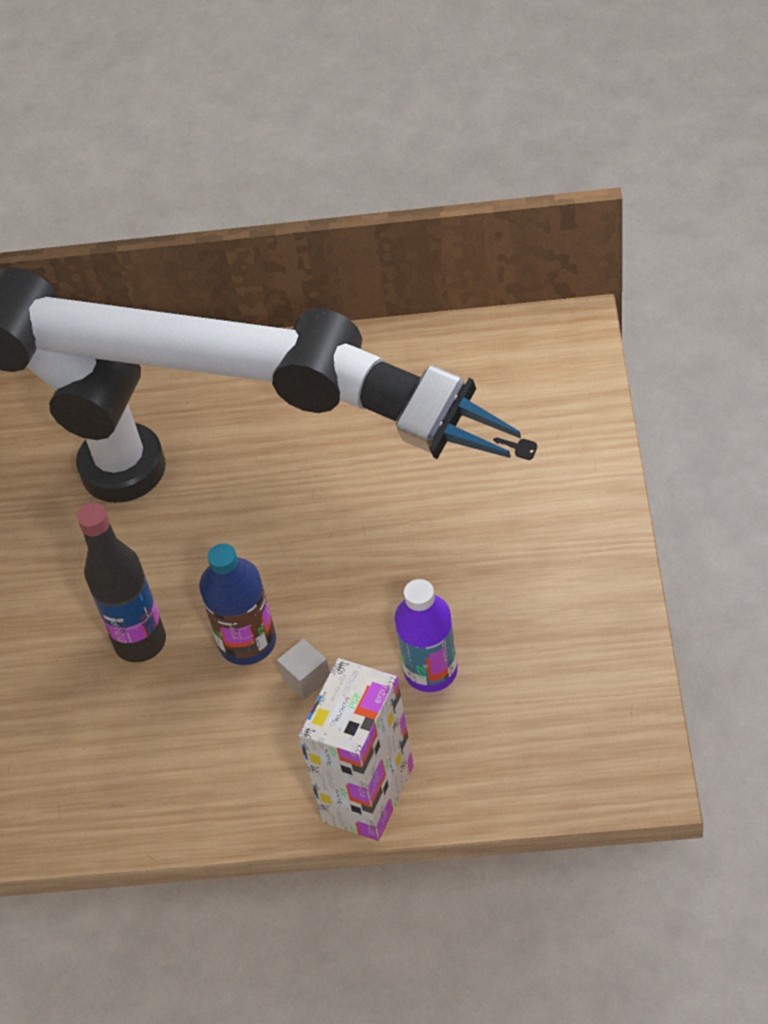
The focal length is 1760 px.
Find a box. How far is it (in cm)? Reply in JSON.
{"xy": [357, 748], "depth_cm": 164.9}
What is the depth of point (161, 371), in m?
2.214
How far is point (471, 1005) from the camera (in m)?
2.346
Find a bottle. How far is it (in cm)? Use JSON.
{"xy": [120, 589], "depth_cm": 184.0}
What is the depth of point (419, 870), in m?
2.473
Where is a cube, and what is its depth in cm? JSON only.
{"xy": [304, 668], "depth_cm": 187.4}
